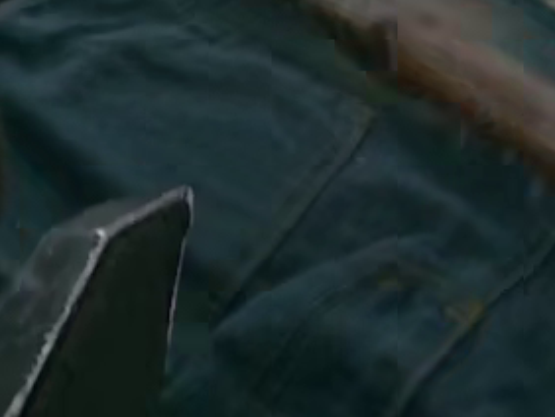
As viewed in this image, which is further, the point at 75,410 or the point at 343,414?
the point at 343,414

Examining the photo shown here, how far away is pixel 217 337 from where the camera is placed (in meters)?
0.240

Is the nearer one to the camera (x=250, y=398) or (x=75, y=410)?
(x=75, y=410)

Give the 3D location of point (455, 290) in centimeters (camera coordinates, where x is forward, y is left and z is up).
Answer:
(28.1, -6.6, -3.0)

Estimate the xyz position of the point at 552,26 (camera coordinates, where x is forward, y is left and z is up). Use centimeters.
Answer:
(48.2, -18.1, 11.9)

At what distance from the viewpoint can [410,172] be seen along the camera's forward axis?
33.0cm

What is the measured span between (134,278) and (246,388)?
0.152m

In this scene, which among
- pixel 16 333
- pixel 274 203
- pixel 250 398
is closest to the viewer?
pixel 16 333

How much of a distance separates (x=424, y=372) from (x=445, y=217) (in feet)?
0.287

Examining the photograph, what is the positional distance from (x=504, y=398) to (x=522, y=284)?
61 millimetres

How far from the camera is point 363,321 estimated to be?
25.6cm

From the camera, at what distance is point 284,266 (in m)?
0.270

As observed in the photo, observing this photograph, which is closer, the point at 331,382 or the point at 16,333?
the point at 16,333

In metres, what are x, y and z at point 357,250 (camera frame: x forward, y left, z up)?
(0.285, -0.030, -0.016)

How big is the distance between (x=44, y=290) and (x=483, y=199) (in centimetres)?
27.8

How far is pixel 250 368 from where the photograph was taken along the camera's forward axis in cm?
23.6

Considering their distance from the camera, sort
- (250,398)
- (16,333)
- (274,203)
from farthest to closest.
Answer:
(274,203)
(250,398)
(16,333)

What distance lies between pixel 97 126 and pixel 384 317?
0.123 m

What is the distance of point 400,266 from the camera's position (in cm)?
28.4

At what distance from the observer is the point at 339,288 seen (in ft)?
0.876

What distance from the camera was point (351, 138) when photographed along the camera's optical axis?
1.096 feet

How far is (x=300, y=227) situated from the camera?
286 mm
